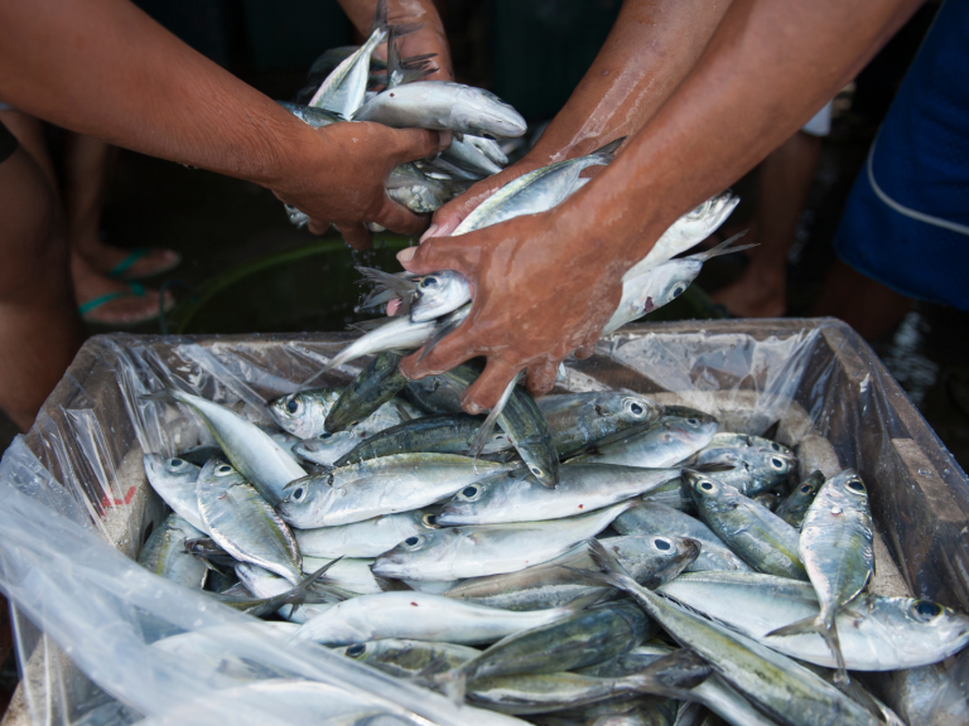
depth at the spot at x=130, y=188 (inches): 56
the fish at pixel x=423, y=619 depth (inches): 17
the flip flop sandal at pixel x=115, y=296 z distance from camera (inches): 43
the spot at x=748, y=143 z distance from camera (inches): 15
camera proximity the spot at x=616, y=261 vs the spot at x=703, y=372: spot at x=616, y=261
